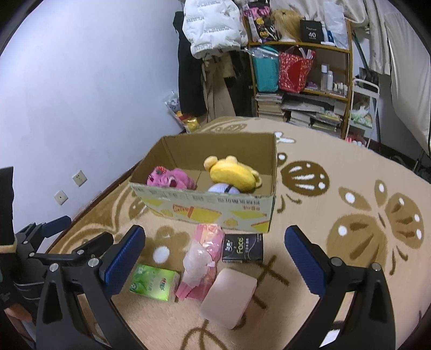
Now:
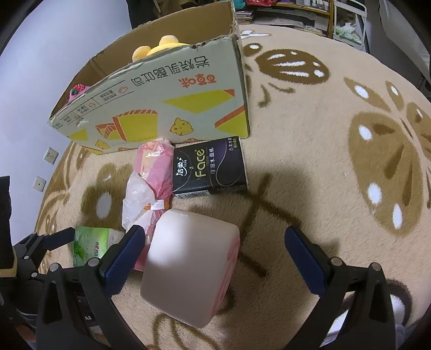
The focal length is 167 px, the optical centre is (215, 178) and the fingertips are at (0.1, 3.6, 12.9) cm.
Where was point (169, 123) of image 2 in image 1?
[225, 219]
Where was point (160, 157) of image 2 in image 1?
[216, 237]
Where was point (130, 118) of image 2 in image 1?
[203, 210]
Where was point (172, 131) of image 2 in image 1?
[224, 222]
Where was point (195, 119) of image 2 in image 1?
[241, 221]
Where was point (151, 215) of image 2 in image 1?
[207, 269]
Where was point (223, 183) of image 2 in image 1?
[251, 258]
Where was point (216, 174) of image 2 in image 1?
[248, 253]
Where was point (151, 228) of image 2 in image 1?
[207, 275]
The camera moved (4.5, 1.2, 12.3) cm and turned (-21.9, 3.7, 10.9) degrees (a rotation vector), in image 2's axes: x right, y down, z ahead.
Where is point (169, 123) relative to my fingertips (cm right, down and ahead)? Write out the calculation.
In image 1: (225, 219)
Lens distortion: too large to triangulate
Depth ≈ 14.5 cm
Right of the camera ≈ -4.3 cm
Down from the camera ≈ -5.2 cm
From the fingertips = (right, down, depth) - fingertips = (-4.3, -5.2, 14.5) - (0.1, 3.6, 12.9) = (-4.4, -8.8, 1.6) cm
If I closed now, would that point be between the fingertips? no
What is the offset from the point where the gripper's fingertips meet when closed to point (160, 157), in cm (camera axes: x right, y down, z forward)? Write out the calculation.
In image 1: (216, 237)
Lens distortion: small
Corrected for the turn = (216, 237) rotated by (21.9, -3.7, -10.9) degrees = (210, 171)
Parallax in x = 210 - 160 = 50 px
Pixels from centre = 210 - 215 = -5 px
Depth = (focal length × move right - pixels from centre × move ahead) / parallax = (167 × 4.5 - (-5) × 12.3) / 50 = (751.5 - (-61.5)) / 50 = 813 / 50 = 16.3 cm
Right of the camera ≈ -5.6 cm
Down from the camera ≈ -2.2 cm
From the fingertips = (right, down, depth) - fingertips = (-5.6, -2.2, 16.3) - (0.1, 3.6, 12.9) = (-5.7, -5.8, 3.4) cm
If I closed now, would that point be between the fingertips? no
